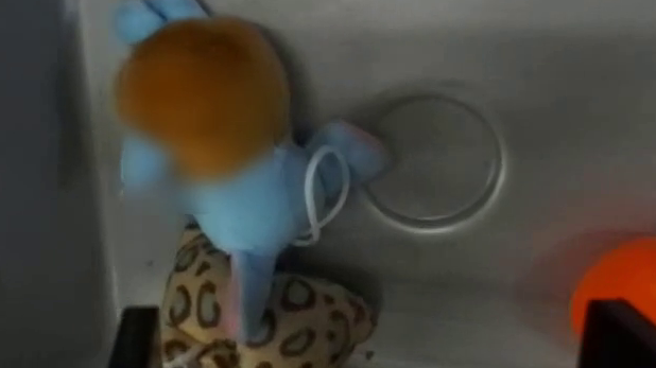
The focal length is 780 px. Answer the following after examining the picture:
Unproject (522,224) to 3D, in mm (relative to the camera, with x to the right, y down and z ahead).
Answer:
(56, 12, 233)

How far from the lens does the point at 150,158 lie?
0.709 feet

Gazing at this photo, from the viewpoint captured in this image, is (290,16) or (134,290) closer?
(290,16)

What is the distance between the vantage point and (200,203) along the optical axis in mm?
218

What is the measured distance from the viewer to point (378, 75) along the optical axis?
0.23 m

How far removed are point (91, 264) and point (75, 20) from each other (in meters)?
0.08

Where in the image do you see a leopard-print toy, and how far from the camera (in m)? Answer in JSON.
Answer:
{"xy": [297, 348], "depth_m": 0.216}

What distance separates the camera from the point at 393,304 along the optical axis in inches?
9.70

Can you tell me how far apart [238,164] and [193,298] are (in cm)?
4.4

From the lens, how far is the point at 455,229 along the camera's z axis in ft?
0.78

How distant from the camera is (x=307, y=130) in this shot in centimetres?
23.5

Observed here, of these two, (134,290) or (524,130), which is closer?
(524,130)

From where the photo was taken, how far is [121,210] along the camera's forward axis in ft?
0.83

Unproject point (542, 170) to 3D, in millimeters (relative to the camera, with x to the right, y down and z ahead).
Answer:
(59, -4, 227)

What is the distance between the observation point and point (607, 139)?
221mm

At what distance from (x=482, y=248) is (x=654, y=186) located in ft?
0.16

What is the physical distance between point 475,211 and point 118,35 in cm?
11.7
